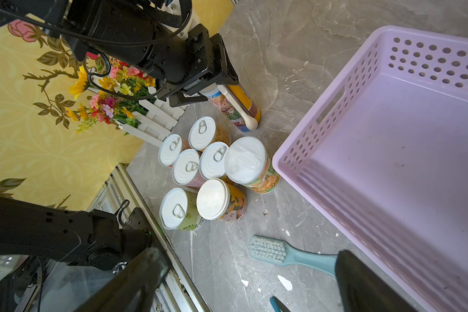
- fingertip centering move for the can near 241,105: left 0.5 cm, then up 0.0 cm
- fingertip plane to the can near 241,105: 29.7 cm
